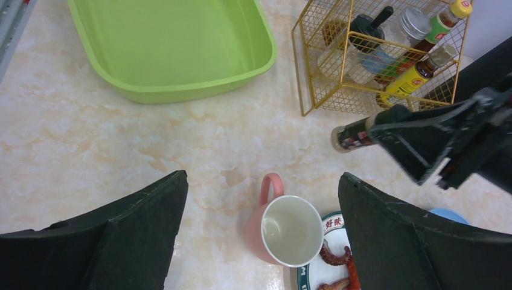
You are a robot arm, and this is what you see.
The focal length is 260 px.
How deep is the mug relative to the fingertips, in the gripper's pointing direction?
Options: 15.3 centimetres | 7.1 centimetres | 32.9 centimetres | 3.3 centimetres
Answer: 7.1 centimetres
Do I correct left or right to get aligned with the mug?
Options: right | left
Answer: right
